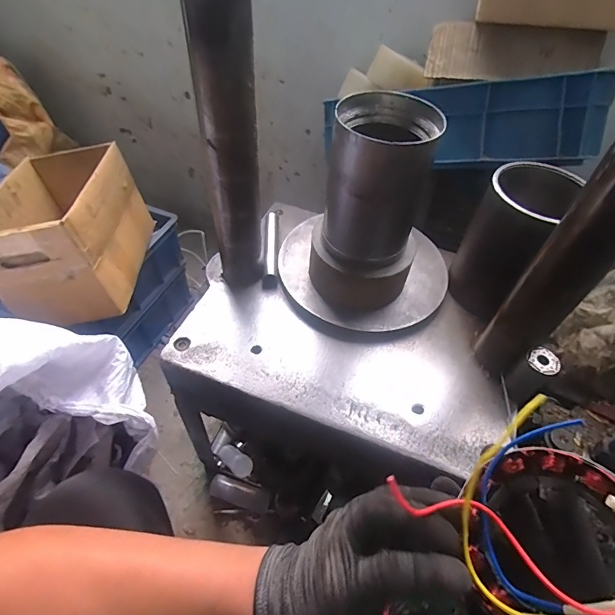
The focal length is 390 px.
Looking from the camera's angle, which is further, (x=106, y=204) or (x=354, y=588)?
(x=106, y=204)

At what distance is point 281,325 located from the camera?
57.1 cm

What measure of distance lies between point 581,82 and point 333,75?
600mm

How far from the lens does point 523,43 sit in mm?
606

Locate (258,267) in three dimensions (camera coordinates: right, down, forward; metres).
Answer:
(-0.075, -0.061, 0.604)

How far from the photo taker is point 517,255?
50.7 centimetres

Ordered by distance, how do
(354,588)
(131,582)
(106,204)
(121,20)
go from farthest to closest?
(121,20) → (106,204) → (131,582) → (354,588)

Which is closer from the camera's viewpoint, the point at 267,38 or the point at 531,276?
the point at 531,276

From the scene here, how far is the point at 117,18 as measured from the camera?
3.376 feet

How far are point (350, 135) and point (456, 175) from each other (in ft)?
1.346

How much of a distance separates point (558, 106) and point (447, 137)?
5.91 inches

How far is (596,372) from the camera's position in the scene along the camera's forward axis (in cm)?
59.6

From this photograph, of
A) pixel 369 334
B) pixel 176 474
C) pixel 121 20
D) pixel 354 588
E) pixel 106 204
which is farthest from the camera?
pixel 121 20

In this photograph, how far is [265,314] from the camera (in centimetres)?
58.4

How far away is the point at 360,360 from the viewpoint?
53.3 centimetres

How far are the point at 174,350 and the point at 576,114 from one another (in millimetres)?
643

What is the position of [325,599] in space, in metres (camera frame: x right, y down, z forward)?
(0.011, 0.183, 0.247)

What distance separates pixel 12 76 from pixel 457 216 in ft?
3.745

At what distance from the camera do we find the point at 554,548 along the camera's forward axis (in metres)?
0.286

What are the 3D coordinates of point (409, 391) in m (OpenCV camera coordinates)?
(0.133, 0.109, 0.513)

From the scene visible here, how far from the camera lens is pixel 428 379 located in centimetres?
52.5

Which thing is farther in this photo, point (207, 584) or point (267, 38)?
point (267, 38)

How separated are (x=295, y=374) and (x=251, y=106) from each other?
321 mm
